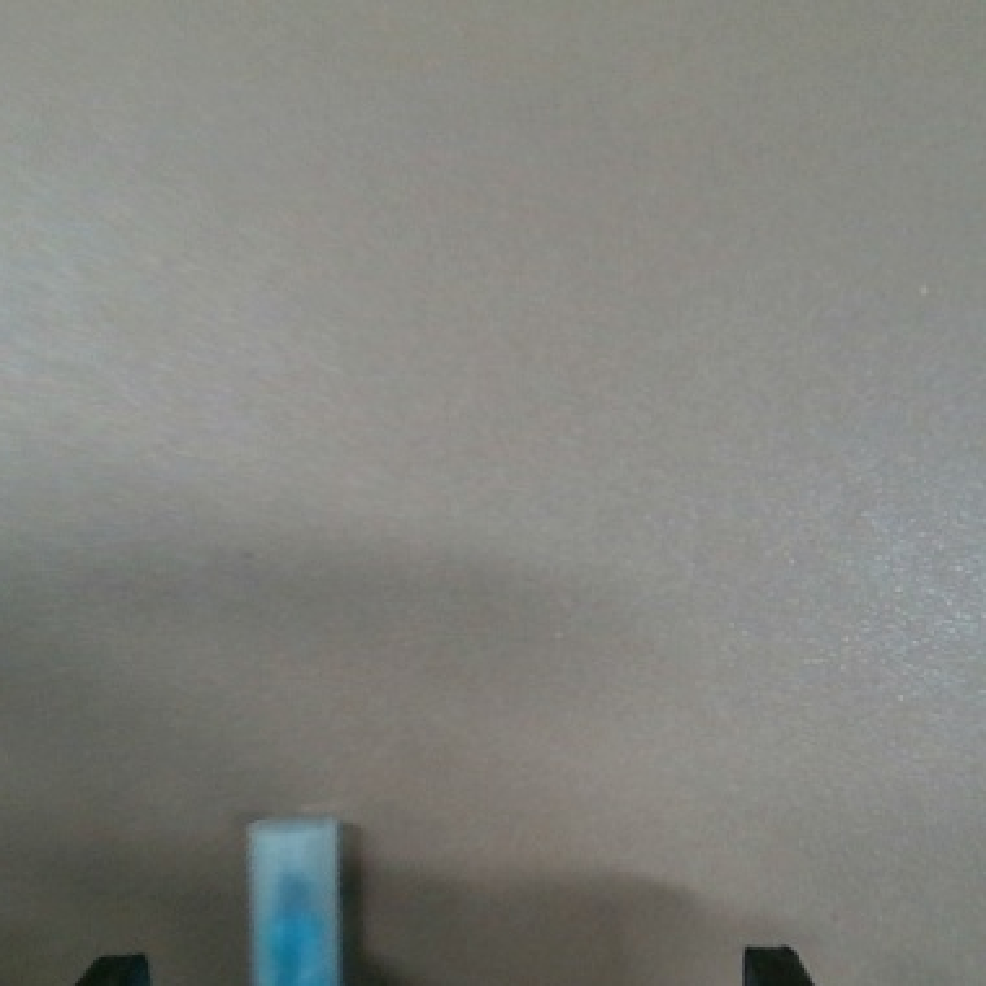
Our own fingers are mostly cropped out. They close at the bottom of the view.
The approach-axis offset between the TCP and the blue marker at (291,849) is 1.4 centimeters.
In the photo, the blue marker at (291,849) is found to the left of the gripper.
